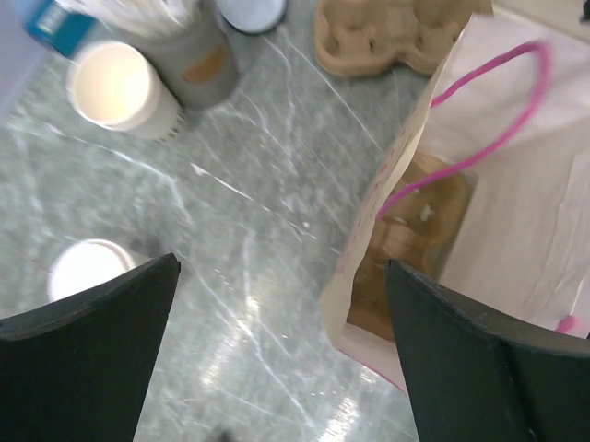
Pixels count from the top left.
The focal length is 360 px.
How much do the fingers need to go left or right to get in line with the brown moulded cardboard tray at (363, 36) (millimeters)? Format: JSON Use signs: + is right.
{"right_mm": 93}

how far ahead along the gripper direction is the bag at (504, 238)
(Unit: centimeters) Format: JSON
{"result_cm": 10.2}

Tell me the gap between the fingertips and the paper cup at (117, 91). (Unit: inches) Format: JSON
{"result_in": 12.7}

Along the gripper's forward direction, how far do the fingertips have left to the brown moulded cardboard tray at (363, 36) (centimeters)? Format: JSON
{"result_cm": 41.4}

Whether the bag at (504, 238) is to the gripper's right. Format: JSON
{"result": true}

